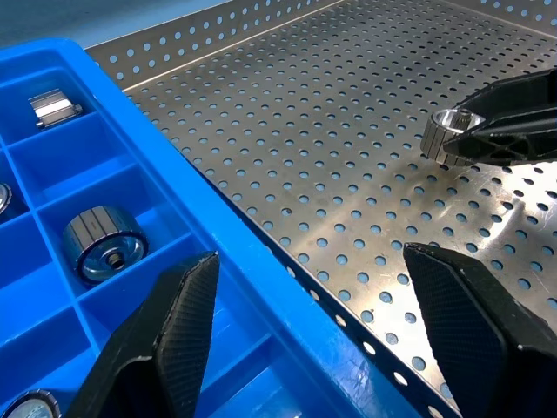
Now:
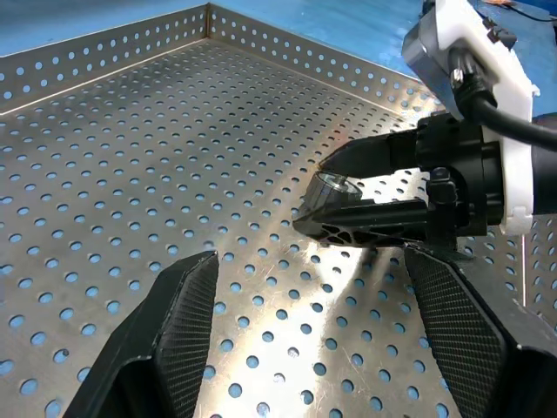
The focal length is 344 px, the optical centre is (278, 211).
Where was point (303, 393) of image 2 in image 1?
hidden
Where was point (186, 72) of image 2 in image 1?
[370, 15]
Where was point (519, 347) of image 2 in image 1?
on the gripper
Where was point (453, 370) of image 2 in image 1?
on the gripper
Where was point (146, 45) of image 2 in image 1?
out of view
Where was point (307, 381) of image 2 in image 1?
hidden
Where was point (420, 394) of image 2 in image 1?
out of view
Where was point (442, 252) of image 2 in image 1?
on the gripper
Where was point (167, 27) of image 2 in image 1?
out of view
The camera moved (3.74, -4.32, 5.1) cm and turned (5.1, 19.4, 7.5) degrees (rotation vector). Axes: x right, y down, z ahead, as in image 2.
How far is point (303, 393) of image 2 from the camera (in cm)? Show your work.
Match in image 1: hidden, so can't triangulate
Depth by eye ≈ 16.1 cm
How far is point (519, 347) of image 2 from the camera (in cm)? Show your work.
Match in image 1: it moves with the camera, so can't triangulate
Depth by eye ≈ 5.8 cm
